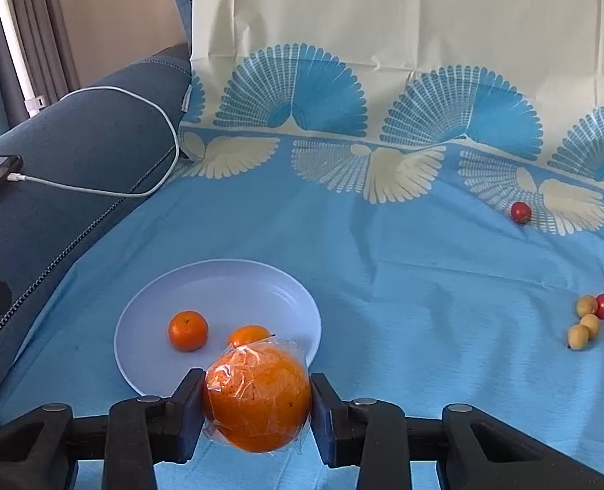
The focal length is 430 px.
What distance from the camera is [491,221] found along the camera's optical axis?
564 millimetres

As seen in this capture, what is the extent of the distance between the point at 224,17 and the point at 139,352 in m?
0.579

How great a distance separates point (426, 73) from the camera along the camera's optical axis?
65.0cm

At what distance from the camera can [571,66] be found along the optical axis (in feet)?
1.880

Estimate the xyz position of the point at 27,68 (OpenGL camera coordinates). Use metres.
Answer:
(-0.581, 0.403, -0.747)

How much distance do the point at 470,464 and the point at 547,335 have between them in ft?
1.362

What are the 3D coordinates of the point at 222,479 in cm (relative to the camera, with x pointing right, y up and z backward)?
(-5.8, -18.0, -29.3)

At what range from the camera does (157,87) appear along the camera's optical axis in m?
0.674

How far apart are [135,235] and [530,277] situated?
0.510 metres

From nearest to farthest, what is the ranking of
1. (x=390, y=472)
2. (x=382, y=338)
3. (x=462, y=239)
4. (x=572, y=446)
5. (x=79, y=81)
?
1. (x=390, y=472)
2. (x=572, y=446)
3. (x=382, y=338)
4. (x=462, y=239)
5. (x=79, y=81)

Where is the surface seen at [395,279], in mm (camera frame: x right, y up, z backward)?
(106, -38, -481)

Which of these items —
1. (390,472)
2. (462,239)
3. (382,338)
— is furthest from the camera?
(462,239)

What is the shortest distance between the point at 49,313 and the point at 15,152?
0.683ft

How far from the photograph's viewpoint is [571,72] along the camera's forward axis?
1.892 ft

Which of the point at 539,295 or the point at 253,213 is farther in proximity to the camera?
the point at 253,213

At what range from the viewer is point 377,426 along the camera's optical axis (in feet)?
0.280

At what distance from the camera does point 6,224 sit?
1.257ft

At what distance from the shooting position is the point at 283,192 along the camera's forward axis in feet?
2.058

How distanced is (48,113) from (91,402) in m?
0.432

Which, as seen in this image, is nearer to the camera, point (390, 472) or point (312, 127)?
point (390, 472)

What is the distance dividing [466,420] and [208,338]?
0.349 meters

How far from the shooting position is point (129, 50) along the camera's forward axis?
0.964 meters

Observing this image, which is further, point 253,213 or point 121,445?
point 253,213
